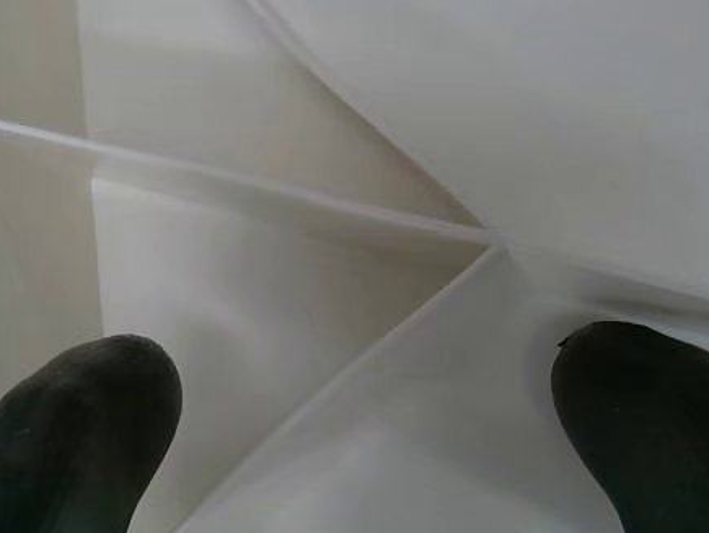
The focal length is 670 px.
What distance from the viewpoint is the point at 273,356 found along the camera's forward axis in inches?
4.74

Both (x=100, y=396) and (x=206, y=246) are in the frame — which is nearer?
(x=100, y=396)

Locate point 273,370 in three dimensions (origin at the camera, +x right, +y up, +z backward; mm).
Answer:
(-15, -19, -120)

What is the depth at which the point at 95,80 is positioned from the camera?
0.147 meters

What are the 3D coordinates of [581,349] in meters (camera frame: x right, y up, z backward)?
(0.031, -0.011, -0.093)

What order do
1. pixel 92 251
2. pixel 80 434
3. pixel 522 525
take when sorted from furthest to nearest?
pixel 92 251
pixel 522 525
pixel 80 434

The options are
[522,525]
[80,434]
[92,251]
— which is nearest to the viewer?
[80,434]

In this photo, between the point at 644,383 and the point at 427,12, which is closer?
the point at 644,383

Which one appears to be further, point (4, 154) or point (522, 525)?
point (4, 154)

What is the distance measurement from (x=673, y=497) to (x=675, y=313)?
33 mm

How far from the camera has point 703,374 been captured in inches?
3.03

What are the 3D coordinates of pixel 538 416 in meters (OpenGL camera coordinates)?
(0.028, -0.023, -0.103)

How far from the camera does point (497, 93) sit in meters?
0.109

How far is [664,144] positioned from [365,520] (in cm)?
7.5

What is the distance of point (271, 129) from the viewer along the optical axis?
128 millimetres

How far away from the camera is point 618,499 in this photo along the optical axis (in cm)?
8.3

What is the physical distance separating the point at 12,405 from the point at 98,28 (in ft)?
0.362

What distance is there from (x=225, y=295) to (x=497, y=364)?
54 mm

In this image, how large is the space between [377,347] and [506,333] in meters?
0.021

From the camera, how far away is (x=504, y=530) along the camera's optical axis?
0.103m

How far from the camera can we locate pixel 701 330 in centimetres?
9.6

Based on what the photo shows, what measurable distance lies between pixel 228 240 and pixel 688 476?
89mm

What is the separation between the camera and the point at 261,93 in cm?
13.1
